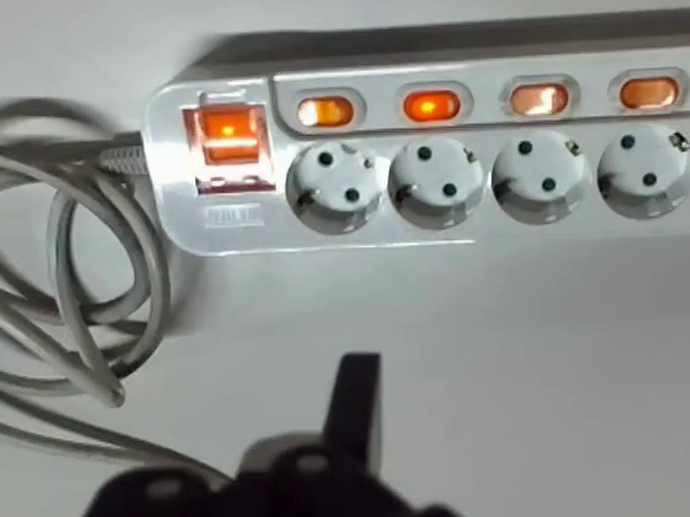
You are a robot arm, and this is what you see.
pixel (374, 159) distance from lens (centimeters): 36
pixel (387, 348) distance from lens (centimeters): 43
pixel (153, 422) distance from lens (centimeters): 46
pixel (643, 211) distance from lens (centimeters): 35
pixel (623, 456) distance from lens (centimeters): 43
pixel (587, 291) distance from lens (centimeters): 40
